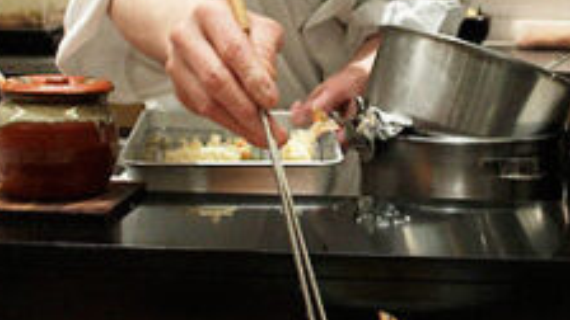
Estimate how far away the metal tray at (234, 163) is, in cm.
172.6
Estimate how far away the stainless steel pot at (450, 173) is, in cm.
164.6
